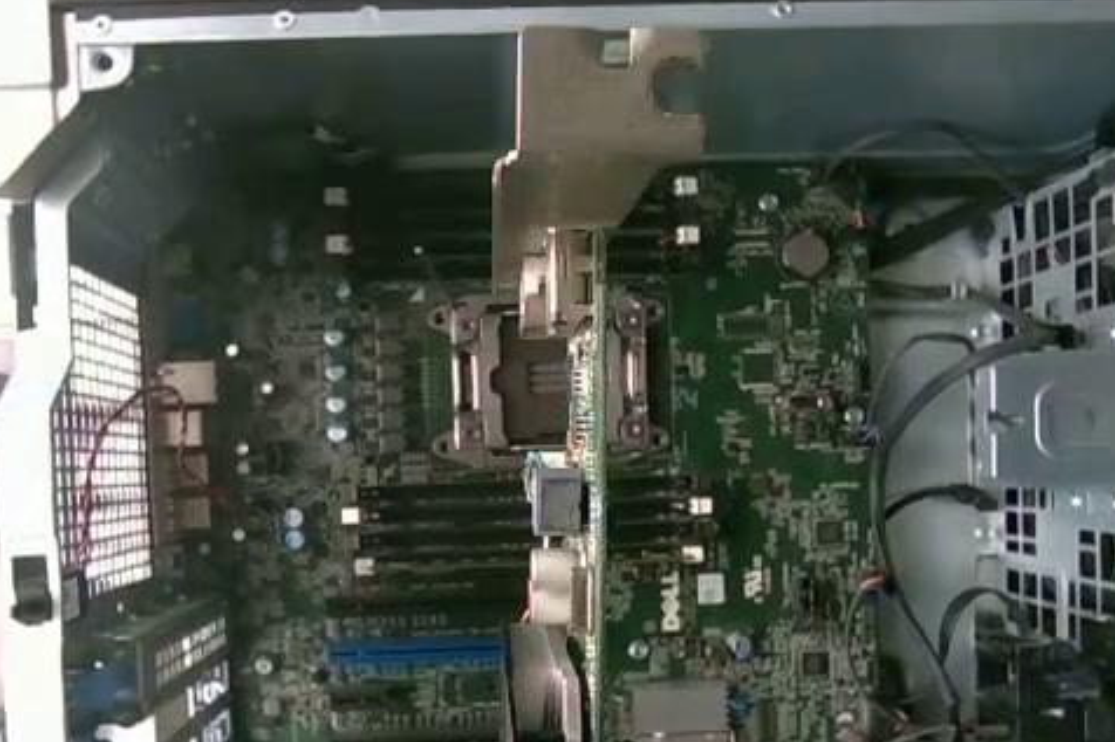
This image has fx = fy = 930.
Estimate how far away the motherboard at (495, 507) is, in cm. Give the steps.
True size ≈ 29.2 cm
Opposite edges: (190, 520), (862, 493)
Size in pixels = sqrt((862 - 190)^2 + (520 - 493)^2) = 673 px
Distance from the camera = focal length * true size / size in pixels = 930 * 29.2 / 673 = 40.4 cm
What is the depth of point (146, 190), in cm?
31.4
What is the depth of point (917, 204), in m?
0.418
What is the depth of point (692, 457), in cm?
40.6
